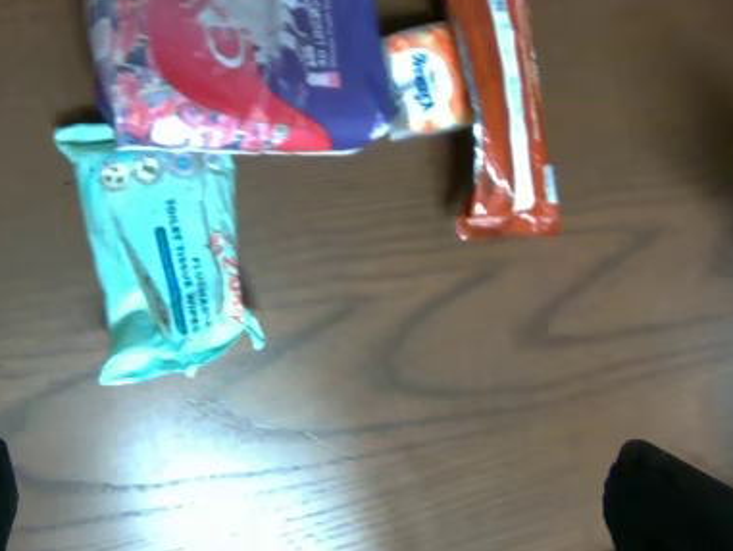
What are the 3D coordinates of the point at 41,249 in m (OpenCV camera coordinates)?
(-0.157, -0.012, 0.287)

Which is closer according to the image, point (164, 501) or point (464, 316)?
point (164, 501)

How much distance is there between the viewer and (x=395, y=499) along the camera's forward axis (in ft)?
1.196

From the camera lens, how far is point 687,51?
392 mm

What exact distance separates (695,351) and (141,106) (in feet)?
1.213

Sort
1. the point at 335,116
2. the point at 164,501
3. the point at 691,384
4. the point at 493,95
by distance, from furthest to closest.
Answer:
the point at 691,384 > the point at 164,501 > the point at 493,95 > the point at 335,116

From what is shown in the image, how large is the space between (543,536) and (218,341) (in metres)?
0.248

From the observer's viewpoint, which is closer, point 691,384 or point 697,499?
point 697,499

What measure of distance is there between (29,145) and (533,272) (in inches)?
11.02

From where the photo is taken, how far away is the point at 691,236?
41.0cm

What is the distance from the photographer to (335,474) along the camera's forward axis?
0.351m

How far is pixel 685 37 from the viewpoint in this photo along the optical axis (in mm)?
390

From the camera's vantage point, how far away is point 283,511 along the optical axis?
0.344 m

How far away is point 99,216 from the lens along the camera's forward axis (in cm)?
27.3

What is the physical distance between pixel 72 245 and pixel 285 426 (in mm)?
146

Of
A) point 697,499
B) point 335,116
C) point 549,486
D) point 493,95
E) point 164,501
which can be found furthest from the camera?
point 549,486

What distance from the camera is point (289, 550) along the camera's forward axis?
1.140ft

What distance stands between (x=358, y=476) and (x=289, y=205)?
0.157 m

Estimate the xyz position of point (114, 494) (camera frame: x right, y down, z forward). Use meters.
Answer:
(-0.130, 0.112, 0.313)

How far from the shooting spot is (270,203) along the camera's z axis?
321mm

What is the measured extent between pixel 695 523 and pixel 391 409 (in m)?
0.281

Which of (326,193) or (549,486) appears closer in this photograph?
(326,193)

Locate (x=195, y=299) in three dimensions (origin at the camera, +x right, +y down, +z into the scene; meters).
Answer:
(-0.077, 0.011, 0.274)
